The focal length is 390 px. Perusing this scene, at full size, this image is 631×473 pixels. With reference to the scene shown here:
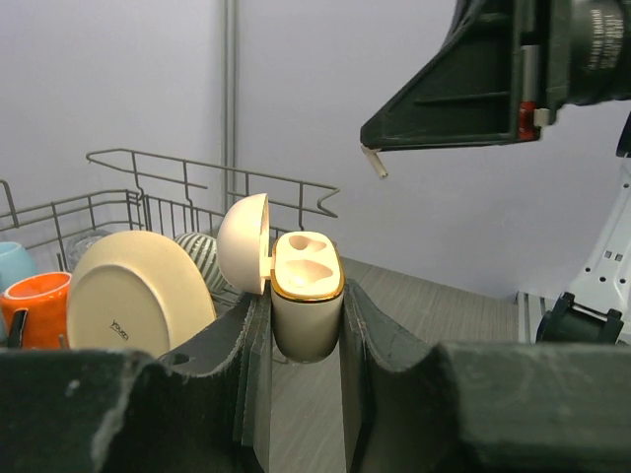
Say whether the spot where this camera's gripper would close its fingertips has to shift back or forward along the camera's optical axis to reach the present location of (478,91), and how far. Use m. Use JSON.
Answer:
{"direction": "forward", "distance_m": 0.060}

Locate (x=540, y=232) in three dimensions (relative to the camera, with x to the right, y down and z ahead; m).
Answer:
(0.433, -0.012, 0.742)

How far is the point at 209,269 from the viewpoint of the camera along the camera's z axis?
547mm

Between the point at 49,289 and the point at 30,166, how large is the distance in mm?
249

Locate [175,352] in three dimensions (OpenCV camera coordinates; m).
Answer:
(-0.029, 0.023, 0.078)

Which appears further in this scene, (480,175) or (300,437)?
(480,175)

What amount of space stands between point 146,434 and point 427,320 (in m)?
0.674

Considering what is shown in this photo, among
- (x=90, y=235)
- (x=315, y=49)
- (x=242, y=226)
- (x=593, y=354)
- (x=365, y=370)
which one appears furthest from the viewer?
(x=315, y=49)

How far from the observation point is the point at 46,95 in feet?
1.894

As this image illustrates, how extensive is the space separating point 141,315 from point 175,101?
590 mm

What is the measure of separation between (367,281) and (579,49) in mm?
616

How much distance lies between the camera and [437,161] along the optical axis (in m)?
0.781

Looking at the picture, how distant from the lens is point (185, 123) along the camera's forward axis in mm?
841

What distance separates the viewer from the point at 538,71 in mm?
200

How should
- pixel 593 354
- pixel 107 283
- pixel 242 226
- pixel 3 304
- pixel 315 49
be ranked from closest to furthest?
pixel 593 354, pixel 242 226, pixel 107 283, pixel 3 304, pixel 315 49

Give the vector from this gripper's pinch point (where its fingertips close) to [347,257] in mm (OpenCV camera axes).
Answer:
(78, 28, 786)

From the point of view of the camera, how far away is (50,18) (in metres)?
0.557

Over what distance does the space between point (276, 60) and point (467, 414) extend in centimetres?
93.6

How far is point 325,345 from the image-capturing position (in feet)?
0.388

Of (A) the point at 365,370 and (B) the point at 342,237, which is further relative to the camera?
(B) the point at 342,237

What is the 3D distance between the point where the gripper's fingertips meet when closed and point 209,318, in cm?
21.9

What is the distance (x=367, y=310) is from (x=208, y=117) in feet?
2.921

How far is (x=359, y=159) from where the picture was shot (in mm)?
852

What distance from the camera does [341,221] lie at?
3.014 ft

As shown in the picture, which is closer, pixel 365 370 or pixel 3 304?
pixel 365 370

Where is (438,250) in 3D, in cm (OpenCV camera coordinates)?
(26.4, 2.7, 83.9)

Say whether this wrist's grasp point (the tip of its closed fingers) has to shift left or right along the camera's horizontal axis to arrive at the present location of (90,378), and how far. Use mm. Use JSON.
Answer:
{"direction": "left", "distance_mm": 16}
